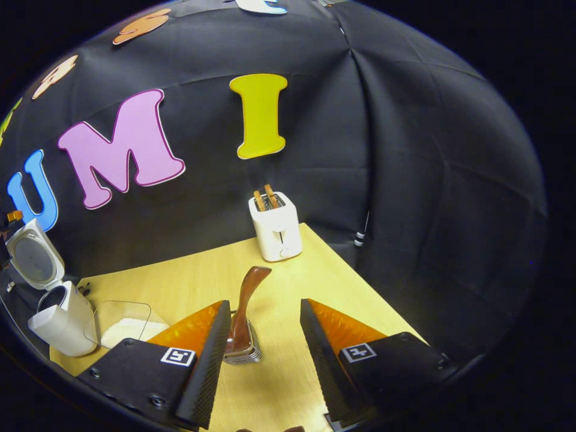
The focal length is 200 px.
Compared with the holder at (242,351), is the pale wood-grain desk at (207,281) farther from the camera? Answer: Yes
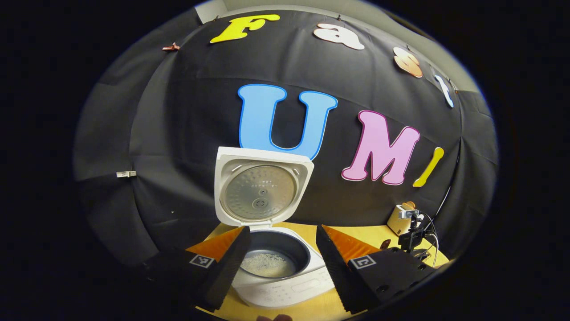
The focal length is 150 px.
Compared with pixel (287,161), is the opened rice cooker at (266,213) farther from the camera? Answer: Yes
